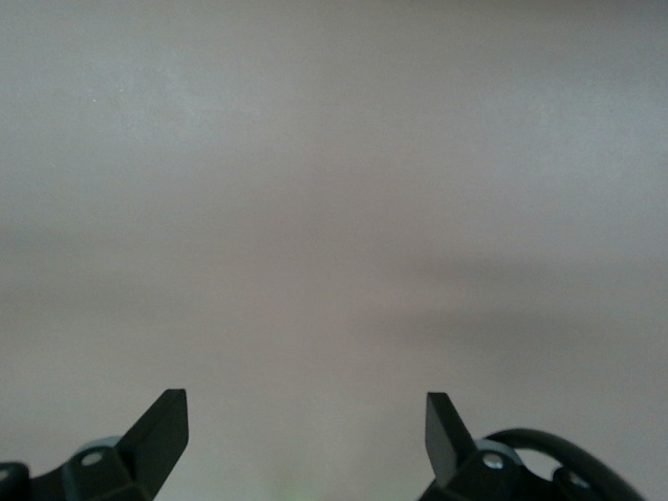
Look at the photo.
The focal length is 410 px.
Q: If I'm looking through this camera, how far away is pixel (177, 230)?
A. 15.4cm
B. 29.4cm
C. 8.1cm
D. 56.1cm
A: D. 56.1cm
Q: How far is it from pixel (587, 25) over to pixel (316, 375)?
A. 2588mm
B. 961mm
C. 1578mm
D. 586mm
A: D. 586mm
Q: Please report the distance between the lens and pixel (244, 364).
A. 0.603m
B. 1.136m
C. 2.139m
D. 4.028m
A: A. 0.603m
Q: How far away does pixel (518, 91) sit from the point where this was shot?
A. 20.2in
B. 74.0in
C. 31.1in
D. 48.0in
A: A. 20.2in
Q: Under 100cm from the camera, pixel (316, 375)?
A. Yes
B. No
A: A. Yes
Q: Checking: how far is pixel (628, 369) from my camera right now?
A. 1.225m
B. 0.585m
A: B. 0.585m
